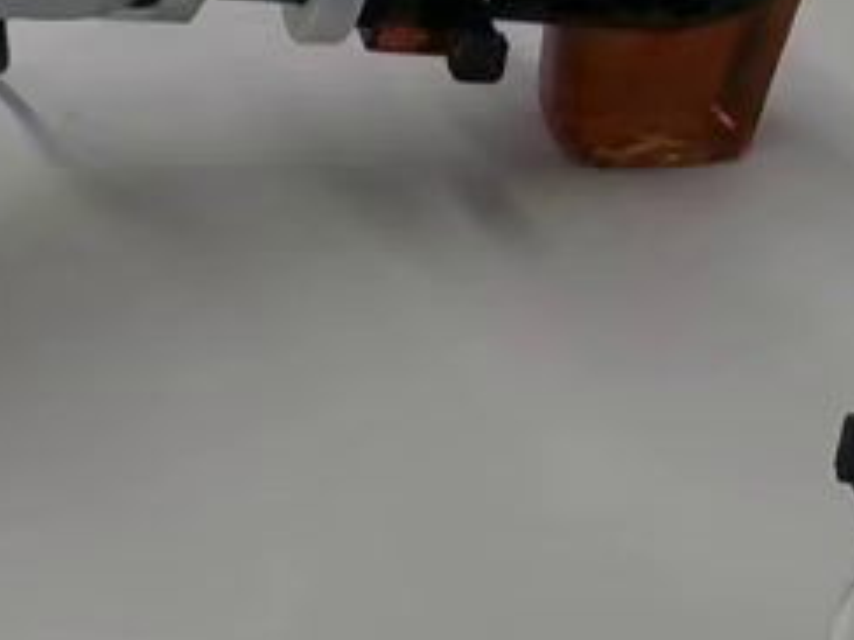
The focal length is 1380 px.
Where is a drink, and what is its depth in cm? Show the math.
Position in the image: (631, 99)
Edges: (550, 128), (787, 42)
Span in pixels = sqrt((787 - 550)^2 + (128 - 42)^2) = 252 px
True span: about 6.3 cm
Distance from the camera = focal length * true span / span in pixels = 1380 * 6.3 / 252 = 34.5 cm
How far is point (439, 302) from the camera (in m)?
0.327
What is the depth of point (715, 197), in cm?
35.5
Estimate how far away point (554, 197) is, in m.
0.358
